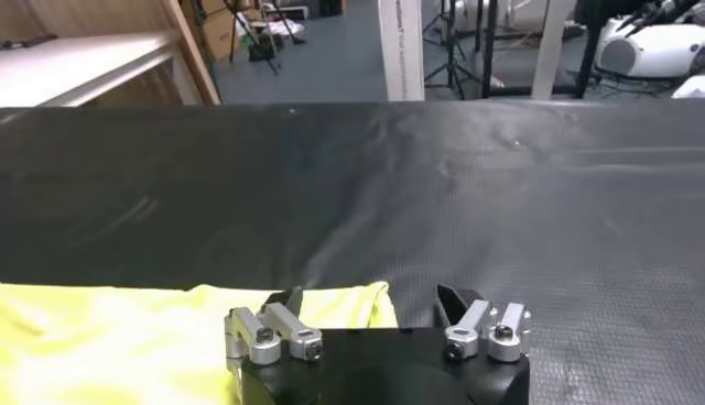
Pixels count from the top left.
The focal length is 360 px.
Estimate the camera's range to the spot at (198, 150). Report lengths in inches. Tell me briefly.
Around 17.4 inches.
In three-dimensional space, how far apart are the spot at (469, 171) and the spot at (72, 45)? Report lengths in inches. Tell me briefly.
The distance is about 54.0 inches.
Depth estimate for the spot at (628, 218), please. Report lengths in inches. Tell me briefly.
Roughly 10.4 inches from the viewpoint.
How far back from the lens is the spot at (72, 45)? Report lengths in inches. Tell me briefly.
About 44.8 inches.
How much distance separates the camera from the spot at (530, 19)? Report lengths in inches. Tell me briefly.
Roughly 113.7 inches from the viewpoint.
